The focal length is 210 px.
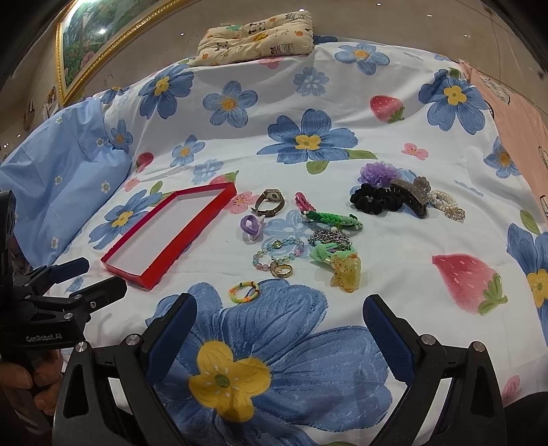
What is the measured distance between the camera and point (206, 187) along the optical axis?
0.485m

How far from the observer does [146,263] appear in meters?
0.328

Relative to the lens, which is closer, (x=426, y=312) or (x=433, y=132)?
(x=426, y=312)

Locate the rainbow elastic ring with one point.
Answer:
(244, 292)

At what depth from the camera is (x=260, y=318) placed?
0.179 metres

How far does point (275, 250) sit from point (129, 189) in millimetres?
696

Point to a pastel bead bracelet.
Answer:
[279, 252]

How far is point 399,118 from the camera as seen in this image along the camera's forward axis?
499 mm

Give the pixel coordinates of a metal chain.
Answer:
[331,237]

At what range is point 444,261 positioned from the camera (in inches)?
8.08

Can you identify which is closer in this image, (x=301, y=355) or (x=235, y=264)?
(x=301, y=355)

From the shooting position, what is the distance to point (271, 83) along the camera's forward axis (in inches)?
21.56

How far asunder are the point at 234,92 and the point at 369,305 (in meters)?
0.711

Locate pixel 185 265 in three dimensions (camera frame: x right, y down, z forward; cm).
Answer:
(-14.0, 4.6, 29.4)

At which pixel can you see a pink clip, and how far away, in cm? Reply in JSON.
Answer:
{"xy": [304, 202], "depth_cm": 35.7}

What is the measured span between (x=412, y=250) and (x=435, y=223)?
0.080 m

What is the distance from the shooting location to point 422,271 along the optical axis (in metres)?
0.194

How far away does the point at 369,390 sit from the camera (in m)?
0.125

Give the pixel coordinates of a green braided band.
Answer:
(332,220)

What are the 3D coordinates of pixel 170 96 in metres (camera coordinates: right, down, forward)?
(-0.391, -0.501, 0.564)

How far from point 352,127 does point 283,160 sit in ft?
0.836

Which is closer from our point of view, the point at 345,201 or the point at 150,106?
the point at 345,201

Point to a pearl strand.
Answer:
(447, 206)
